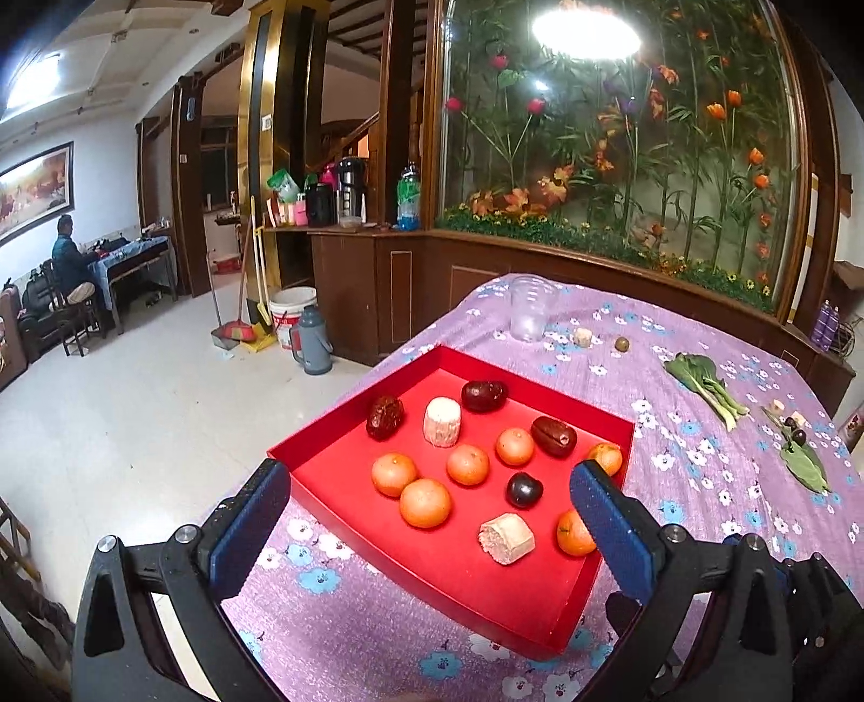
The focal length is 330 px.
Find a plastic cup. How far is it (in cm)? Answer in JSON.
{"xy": [532, 296], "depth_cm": 45.7}
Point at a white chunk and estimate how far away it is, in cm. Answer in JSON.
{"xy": [505, 537], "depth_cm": 18.4}
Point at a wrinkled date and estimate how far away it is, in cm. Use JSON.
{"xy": [553, 434], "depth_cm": 27.7}
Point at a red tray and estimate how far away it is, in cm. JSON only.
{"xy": [526, 605], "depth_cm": 16.6}
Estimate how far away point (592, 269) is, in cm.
122.8
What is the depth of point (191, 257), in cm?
268.8
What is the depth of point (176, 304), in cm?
267.3
